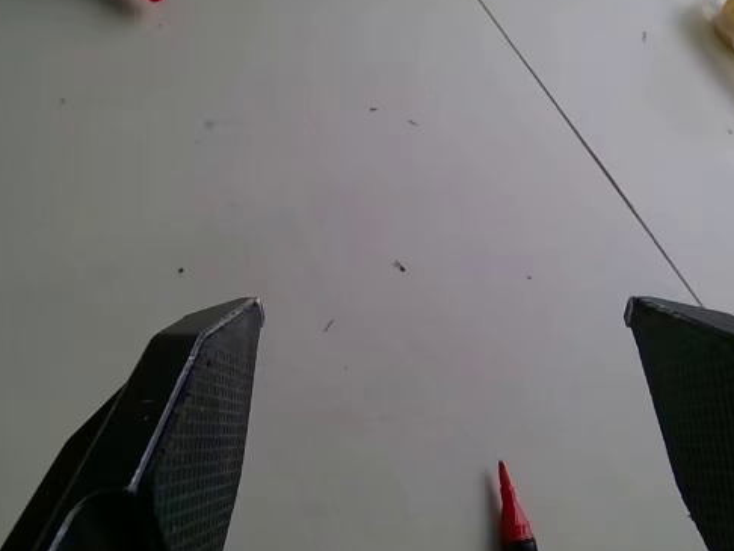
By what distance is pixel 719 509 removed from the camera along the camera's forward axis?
0.08 meters

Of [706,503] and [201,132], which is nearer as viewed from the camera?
[706,503]

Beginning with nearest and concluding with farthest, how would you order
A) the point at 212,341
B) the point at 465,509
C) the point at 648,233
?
the point at 212,341, the point at 465,509, the point at 648,233

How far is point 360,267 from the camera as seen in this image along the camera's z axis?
0.836 ft

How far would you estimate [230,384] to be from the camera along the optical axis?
0.276ft

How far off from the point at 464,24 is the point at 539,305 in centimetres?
19.8

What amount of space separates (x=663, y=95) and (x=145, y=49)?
348 millimetres

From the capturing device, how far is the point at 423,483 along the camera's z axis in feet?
0.72

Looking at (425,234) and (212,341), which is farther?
(425,234)

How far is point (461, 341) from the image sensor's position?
0.845 feet

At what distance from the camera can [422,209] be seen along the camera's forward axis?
0.29 m

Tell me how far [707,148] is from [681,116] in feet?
0.09

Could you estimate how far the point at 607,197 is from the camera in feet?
1.16

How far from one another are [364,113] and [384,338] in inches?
4.85

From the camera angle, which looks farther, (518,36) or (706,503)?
(518,36)

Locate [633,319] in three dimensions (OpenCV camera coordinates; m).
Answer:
(0.046, 0.008, 0.103)

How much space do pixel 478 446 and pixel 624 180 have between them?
0.688ft

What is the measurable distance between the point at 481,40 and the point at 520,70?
1.24 inches

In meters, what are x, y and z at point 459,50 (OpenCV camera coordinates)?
(0.057, -0.138, 0.364)

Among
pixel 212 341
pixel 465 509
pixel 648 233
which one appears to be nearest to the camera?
pixel 212 341

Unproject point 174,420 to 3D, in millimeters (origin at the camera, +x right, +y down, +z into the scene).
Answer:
(-21, 16, 64)

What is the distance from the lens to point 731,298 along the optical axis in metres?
0.34

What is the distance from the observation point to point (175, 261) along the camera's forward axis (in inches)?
8.72
